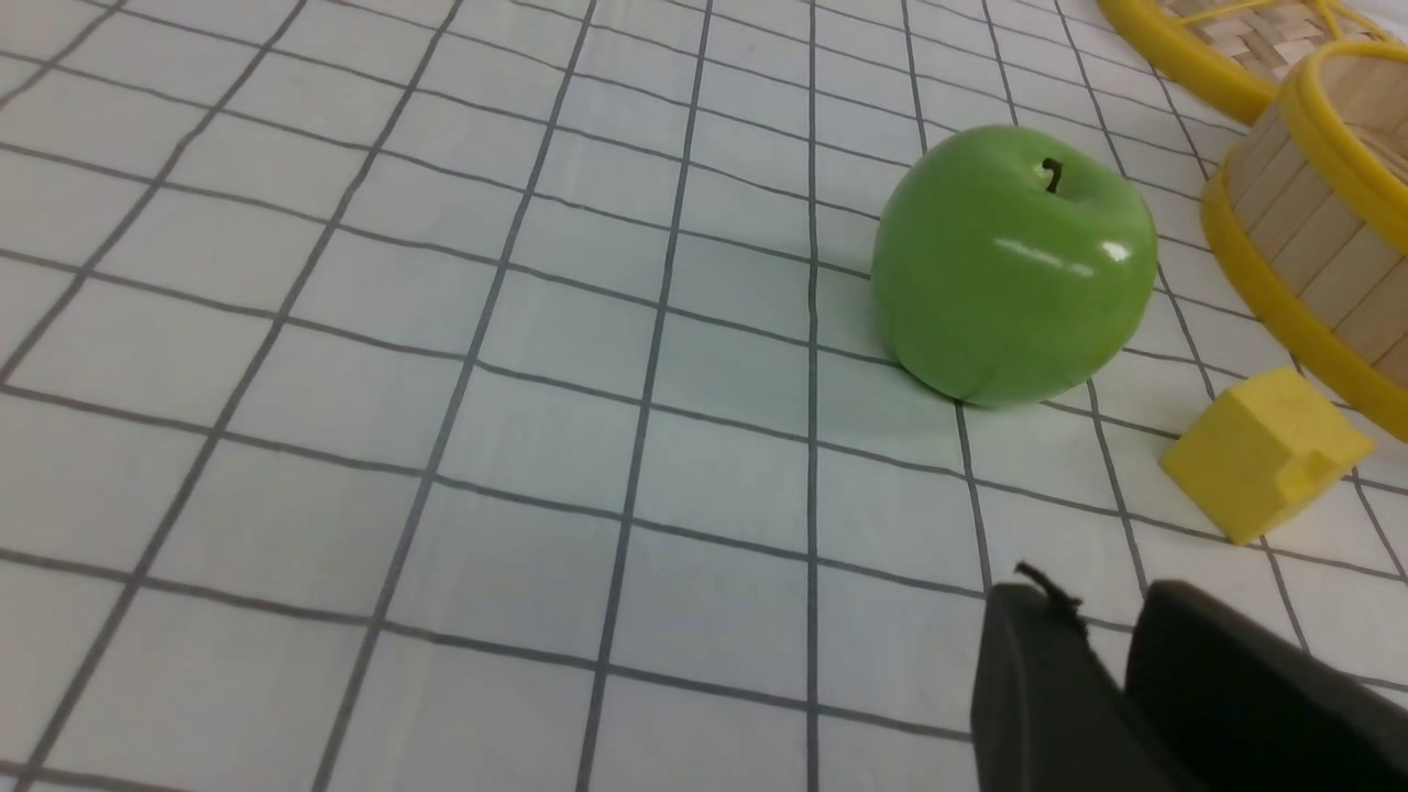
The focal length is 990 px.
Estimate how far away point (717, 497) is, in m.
0.258
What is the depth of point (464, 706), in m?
0.204
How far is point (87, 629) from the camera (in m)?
0.195
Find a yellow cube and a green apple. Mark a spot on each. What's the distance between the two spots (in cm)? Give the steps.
Yellow cube: pixel (1268, 447), depth ≈ 28.5 cm
Green apple: pixel (1014, 271), depth ≈ 26.4 cm
Gap across the image ≈ 9.2 cm
Depth gap = 28.5 - 26.4 = 2.1 cm
Straight-line distance = √(gap across the image² + depth gap²) = √(9.2² + 2.1²) = 9.4 cm
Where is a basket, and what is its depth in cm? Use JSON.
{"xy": [1307, 188], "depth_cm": 37.3}
